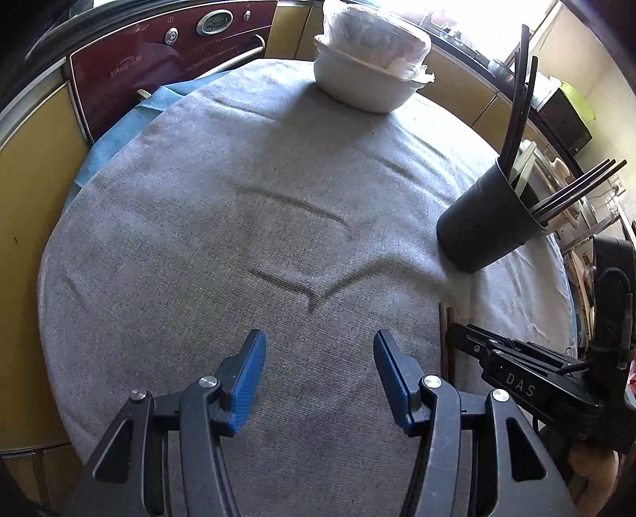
In camera coordinates, the cup at <484, 222> has a depth of 0.174 metres.
Looking at the round table at <198, 238> and the white covered bowl at <369, 75>, the camera sits closer to the round table.
The depth of the point at <307, 243> is 0.186 metres.
From where the picture was taken, the point at <230, 418> is about 0.065 metres away.
The chopsticks at <445, 330> appears at a camera distance of 0.189 metres.
Between the point at <337, 461> and the point at <181, 229>, the more distant from the lens is the point at <181, 229>.
